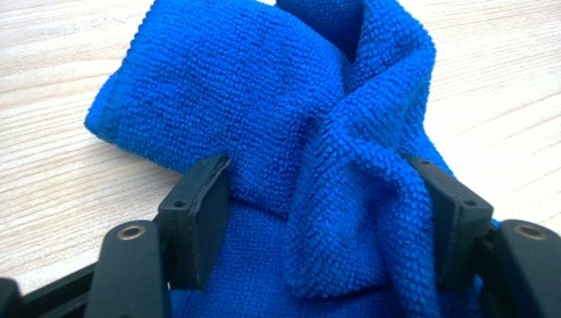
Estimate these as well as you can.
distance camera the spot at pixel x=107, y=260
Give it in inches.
2.2 in

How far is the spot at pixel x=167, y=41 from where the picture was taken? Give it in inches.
3.5 in

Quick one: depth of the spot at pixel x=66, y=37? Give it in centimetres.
15.1 cm

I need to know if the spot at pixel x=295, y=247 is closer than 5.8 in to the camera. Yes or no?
Yes

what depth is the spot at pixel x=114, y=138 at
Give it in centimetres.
9.3 cm

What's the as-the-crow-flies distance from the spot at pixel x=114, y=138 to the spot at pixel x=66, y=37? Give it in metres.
0.101 m

